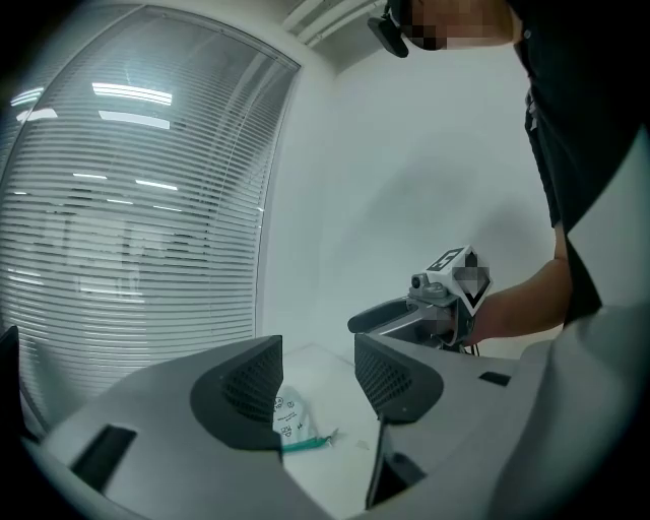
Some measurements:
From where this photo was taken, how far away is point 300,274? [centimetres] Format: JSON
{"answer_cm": 70.7}

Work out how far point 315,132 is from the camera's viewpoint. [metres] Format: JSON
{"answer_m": 0.723}

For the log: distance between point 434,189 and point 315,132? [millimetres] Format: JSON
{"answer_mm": 711}

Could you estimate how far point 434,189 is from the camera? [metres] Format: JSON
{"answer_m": 0.429}

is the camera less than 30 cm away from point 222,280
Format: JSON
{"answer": false}

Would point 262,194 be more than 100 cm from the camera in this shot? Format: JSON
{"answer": false}

